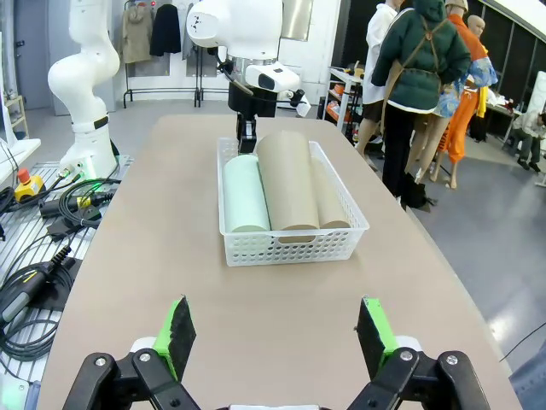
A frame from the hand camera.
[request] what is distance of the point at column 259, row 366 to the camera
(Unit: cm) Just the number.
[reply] 32.3
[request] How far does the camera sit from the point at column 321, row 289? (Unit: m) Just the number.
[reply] 0.426
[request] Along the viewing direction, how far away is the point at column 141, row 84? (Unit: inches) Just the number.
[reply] 140.8
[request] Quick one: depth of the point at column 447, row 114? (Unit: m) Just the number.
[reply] 1.879
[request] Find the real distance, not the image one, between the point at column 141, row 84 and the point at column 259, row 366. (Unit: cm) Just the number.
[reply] 415.3
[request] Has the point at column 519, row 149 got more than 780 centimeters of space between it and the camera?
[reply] No
